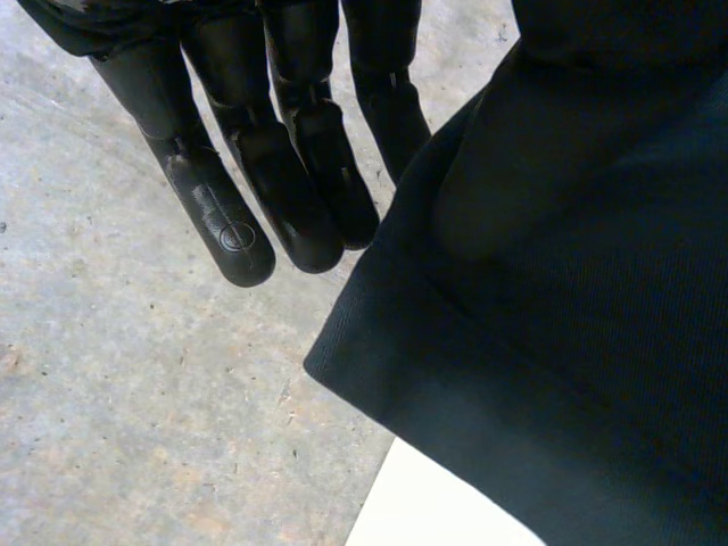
[INFO] spatial distance the surface at 109,383 to the surface at 130,438: 6.2 centimetres
[INFO] range to the surface at 69,273: 47.3 centimetres
[INFO] camera range to the surface at 110,286: 48.0 centimetres
